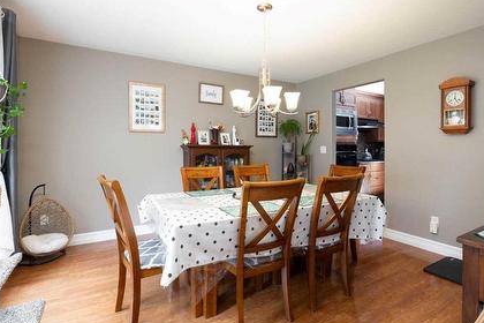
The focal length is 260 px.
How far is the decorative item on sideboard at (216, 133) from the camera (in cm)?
363.5
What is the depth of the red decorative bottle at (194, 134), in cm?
343.9
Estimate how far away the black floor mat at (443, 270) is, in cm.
229.1
